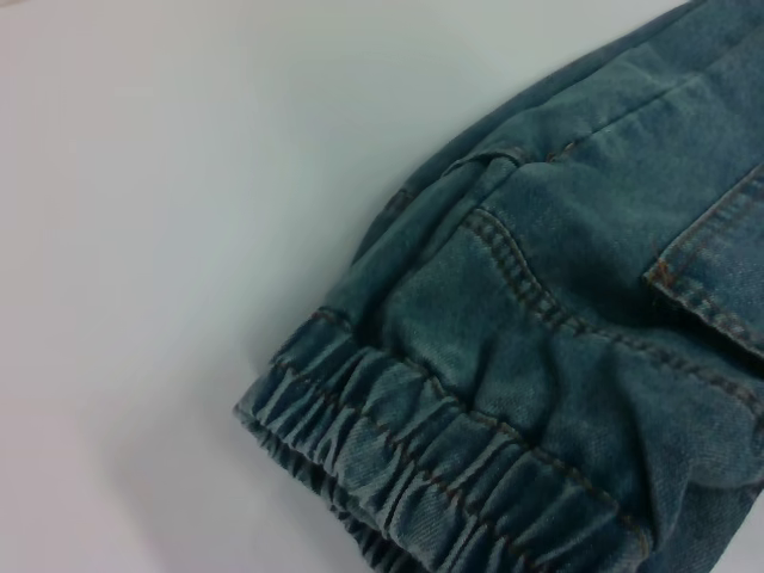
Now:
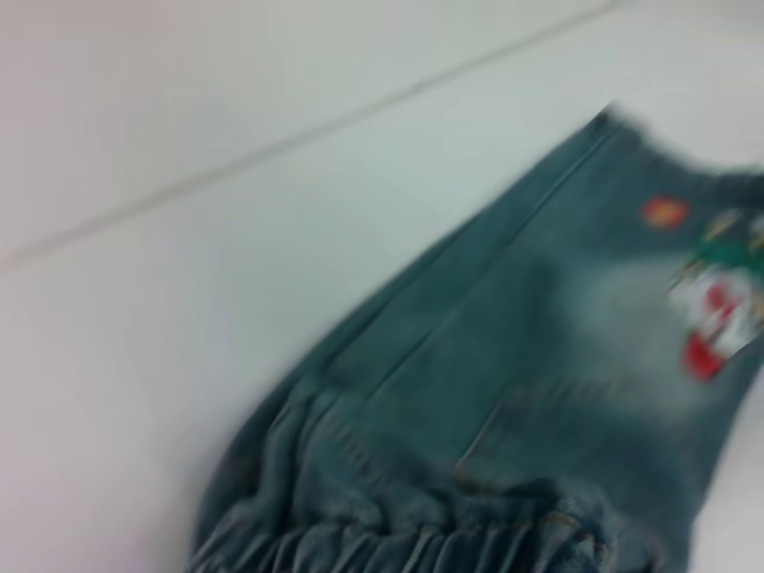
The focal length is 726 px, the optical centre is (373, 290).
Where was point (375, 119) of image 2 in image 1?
out of view
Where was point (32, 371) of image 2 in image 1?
[210, 62]
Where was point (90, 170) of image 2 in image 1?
out of view
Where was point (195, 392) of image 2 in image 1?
[386, 115]
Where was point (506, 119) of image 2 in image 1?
out of view
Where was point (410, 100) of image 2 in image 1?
out of view
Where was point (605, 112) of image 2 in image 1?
out of view
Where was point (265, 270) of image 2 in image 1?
out of view
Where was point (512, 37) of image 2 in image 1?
out of view
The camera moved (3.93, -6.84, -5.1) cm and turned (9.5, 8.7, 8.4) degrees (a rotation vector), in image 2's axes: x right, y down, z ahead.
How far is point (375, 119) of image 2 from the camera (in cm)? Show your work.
Match in image 1: out of view, so can't triangulate
Depth: about 51.2 cm
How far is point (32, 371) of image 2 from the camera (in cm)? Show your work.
Match in image 1: (210, 62)
Lens distortion: small
Corrected for the turn = (210, 62) rotated by (-9.5, -8.7, -8.4) degrees = (74, 215)
Parallax in y = 215 - 371 = -156 px
Pixels from centre = 215 - 290 = -75 px
Depth = (focal length * move down - pixels from centre * move ahead) / parallax = (726 * (-6.84) - (-75) * (-5.1)) / (-156) = (-4965.84 - 382.5) / (-156) = -5348.34 / (-156) = 34.3 cm
